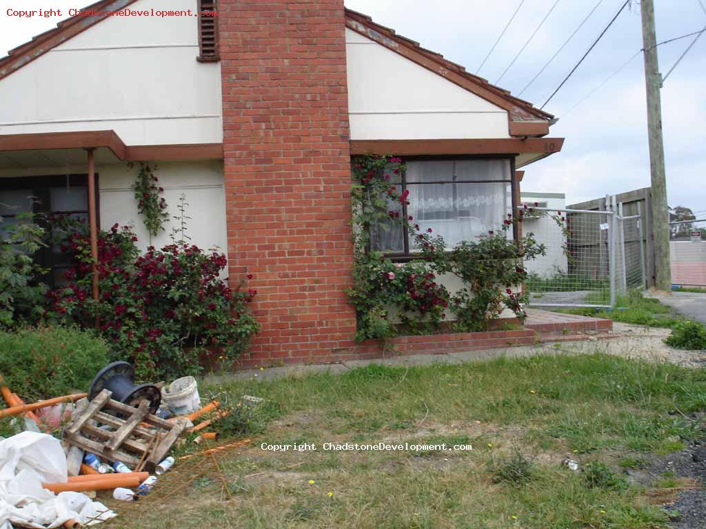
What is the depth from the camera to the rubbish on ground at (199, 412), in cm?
521.5
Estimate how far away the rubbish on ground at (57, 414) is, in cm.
468.8
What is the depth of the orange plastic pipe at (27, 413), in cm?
456.2
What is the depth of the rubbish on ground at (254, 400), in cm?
561.3
